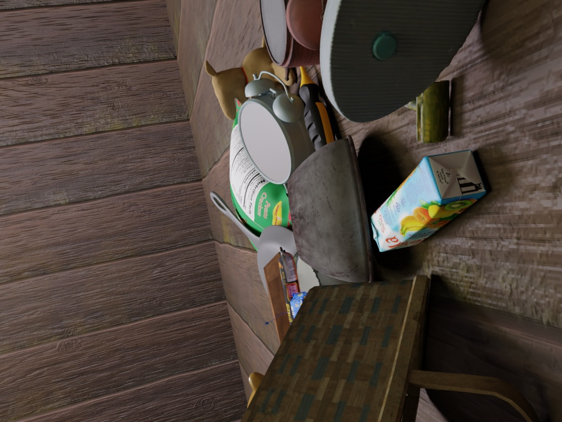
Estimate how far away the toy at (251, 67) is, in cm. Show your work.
Endpoints: (223, 113), (294, 71)
Physical size: about 11.9 cm
Size in pixels = sqrt((294 - 223)^2 + (113 - 71)^2) = 82 px
Focal length: about 540 px
Depth = focal length * physical size / size in pixels = 540 * 11.9 / 82 = 78.4 cm
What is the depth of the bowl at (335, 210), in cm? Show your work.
Endpoints: (328, 143), (353, 283)
Physical size: about 13.8 cm
Size in pixels = sqrt((353 - 328)^2 + (283 - 143)^2) = 142 px
Depth = focal length * physical size / size in pixels = 540 * 13.8 / 142 = 52.5 cm
